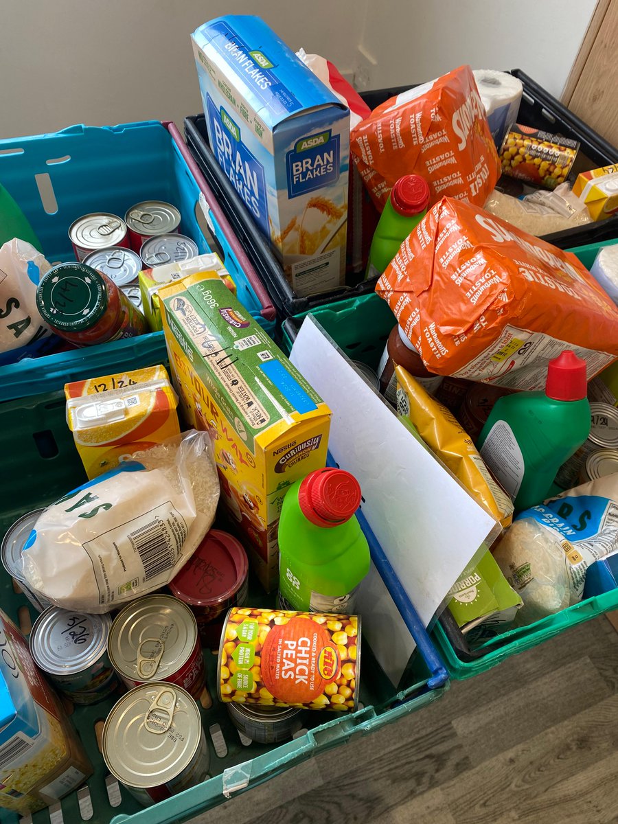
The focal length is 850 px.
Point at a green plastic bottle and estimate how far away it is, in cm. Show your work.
Position in the image: (538, 432)
Edges: (505, 489), (579, 358)
Size in the image = √((579 − 505)² + (489 − 358)²) = 150 px
Physical size ≈ 13.7 cm
Depth = focal length × physical size / size in the image = 850 × 13.7 / 150 = 77.6 cm
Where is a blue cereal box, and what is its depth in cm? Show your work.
Position in the image: (279, 145)
Edges: (229, 15), (333, 287)
Size in the image = √((333 − 229)² + (287 − 15)²) = 291 px
Physical size ≈ 29.1 cm
Depth = focal length × physical size / size in the image = 850 × 29.1 / 291 = 85.0 cm
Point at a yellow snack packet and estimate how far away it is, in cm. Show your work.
Position in the image: (450, 445)
Edges: (395, 367), (510, 522)
Size in the image = √((510 − 395)² + (522 − 367)²) = 193 px
Physical size ≈ 17.5 cm
Depth = focal length × physical size / size in the image = 850 × 17.5 / 193 = 77.1 cm
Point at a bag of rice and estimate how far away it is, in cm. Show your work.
Position in the image: (124, 527)
Edges: (37, 592), (213, 461)
Size in the image = √((213 − 37)² + (592 − 461)²) = 219 px
Physical size ≈ 19.4 cm
Depth = focal length × physical size / size in the image = 850 × 19.4 / 219 = 75.3 cm
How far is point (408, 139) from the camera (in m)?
0.878
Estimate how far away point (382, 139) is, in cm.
88.9
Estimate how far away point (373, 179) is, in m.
0.919
